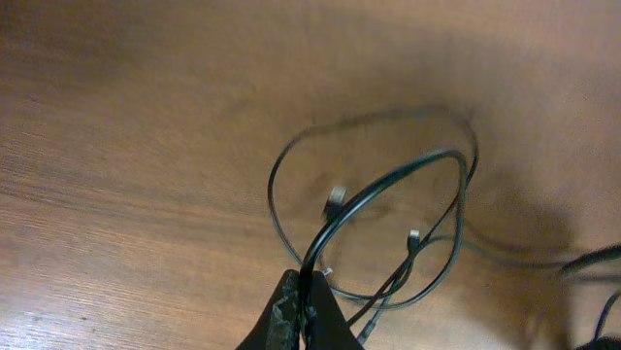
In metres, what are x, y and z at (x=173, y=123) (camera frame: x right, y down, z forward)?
(-0.136, -0.051, 0.308)

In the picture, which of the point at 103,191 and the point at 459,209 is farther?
the point at 459,209

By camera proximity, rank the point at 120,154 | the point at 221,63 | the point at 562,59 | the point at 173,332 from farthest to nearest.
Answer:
the point at 562,59, the point at 221,63, the point at 120,154, the point at 173,332

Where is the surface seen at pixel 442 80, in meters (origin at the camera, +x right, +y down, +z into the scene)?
(0.143, -0.103, 0.340)

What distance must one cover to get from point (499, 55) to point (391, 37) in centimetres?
12.5

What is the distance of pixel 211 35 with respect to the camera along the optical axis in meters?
0.326

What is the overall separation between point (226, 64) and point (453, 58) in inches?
9.66

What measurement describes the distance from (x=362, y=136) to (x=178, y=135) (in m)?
0.183

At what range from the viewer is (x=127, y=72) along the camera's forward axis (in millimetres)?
312

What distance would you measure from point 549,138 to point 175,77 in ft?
1.320

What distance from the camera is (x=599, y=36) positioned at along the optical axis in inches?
14.43

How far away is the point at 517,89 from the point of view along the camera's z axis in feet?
1.136

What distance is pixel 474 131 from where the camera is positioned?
1.096 ft

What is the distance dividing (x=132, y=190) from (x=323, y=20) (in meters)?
0.260

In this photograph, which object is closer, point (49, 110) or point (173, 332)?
point (173, 332)

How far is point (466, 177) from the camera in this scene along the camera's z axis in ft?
1.067

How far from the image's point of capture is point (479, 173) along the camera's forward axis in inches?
12.87

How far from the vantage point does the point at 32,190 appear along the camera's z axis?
28.7cm

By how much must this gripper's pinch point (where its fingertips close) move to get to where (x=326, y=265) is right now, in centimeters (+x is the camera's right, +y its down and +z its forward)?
(1.5, 5.2, 20.4)

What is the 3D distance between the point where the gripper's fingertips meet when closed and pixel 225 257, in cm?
21.7

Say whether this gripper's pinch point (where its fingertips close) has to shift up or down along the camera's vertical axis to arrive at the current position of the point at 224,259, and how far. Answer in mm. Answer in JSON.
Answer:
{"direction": "down", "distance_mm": 44}

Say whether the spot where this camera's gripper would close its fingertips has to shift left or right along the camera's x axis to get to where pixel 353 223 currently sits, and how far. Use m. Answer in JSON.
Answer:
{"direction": "right", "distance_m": 0.042}

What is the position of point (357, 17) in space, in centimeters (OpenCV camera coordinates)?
(5.0, -17.4, 34.4)

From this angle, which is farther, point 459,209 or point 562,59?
point 562,59

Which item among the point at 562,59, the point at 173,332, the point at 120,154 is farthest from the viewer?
the point at 562,59

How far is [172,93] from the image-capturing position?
0.312m

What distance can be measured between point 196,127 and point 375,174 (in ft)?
0.599
